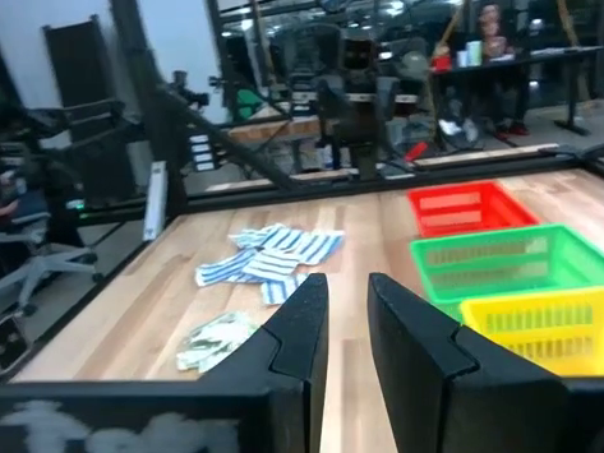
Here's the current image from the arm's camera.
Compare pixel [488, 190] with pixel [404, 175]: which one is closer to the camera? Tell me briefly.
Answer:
Pretty sure it's pixel [488, 190].
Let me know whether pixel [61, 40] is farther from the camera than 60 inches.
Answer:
yes
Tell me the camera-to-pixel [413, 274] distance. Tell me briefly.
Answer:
The camera is 18.1 inches from pixel [413, 274].
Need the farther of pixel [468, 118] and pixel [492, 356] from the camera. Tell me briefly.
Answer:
Pixel [468, 118] sits farther back.
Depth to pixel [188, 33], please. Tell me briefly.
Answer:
The camera is 124.4 inches from pixel [188, 33].
